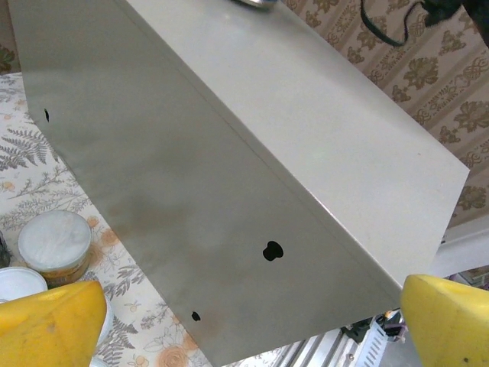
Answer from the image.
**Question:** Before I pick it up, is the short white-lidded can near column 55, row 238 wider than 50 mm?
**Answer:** Yes.

